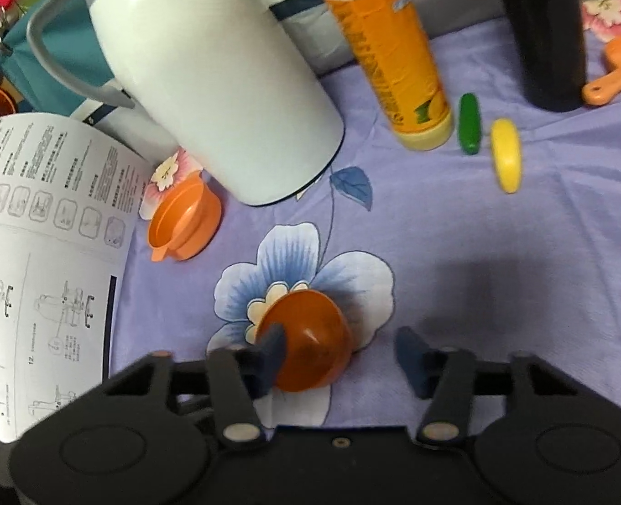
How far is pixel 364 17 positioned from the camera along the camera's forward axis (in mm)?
171

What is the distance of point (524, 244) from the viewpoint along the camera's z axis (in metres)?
0.187

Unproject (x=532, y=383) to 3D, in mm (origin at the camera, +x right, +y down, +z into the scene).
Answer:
(52, 32, 64)

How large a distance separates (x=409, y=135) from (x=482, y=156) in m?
0.061

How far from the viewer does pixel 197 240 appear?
13.67 inches

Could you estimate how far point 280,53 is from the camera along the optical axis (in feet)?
0.816

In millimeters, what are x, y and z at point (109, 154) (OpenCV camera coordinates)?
(-326, -155, 459)

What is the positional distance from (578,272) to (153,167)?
60.2cm

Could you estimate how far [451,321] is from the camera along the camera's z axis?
194mm

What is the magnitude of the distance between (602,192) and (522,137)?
3.22 inches

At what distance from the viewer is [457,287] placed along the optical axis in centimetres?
20.1

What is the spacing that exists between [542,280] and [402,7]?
19.3 centimetres

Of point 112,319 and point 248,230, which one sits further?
point 112,319

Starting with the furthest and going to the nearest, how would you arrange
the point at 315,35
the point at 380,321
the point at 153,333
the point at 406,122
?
the point at 153,333, the point at 315,35, the point at 406,122, the point at 380,321

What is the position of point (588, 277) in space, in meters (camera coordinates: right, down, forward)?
(0.168, 0.016, 0.154)

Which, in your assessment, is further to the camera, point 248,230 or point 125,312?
point 125,312

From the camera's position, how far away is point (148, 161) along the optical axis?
528 mm

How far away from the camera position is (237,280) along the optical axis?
30.9cm

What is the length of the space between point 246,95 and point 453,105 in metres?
0.185

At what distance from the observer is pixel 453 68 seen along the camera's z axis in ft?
0.964

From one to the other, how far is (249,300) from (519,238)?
0.219 meters

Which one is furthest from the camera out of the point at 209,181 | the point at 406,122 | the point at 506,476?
the point at 209,181

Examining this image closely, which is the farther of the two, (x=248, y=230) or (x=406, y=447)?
(x=248, y=230)
